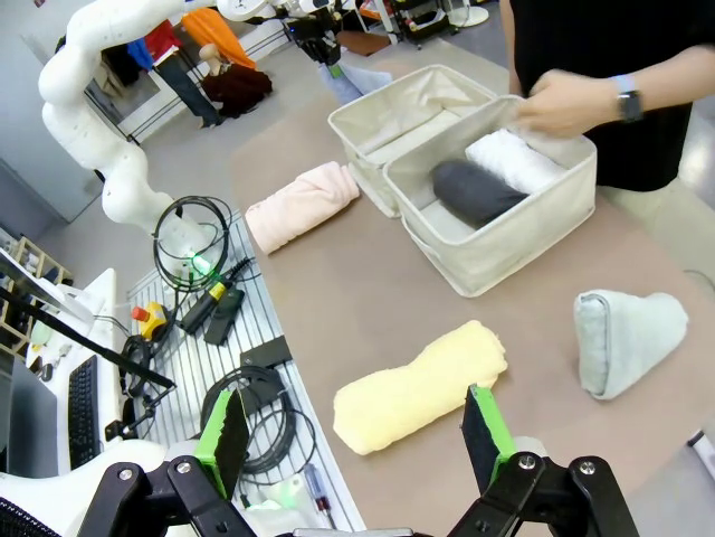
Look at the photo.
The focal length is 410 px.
**Question:** At what distance from the camera does the yellow towel appear?
**Answer:** 48.9cm from the camera.

**Question:** The yellow towel, length end to end?
**Answer:** 24.1cm, roughly.

